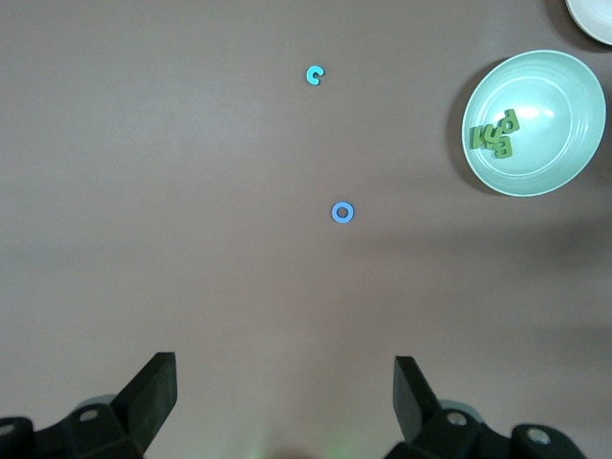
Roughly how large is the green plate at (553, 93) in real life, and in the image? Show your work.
Actual size ≈ 19.4 cm
Opposite edges: (487, 76), (581, 170)
Apparent size = √((581 - 487)² + (170 - 76)²) = 133 px
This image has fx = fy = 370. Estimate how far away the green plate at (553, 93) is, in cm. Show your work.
Depth = focal length × actual size / apparent size = 370 × 19.4 / 133 = 54.0 cm
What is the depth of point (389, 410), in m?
0.66
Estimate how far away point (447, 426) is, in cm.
10.2
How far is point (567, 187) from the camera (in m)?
0.56
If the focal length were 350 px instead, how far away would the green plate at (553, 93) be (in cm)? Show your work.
Depth = focal length × actual size / apparent size = 350 × 19.4 / 133 = 51.1 cm
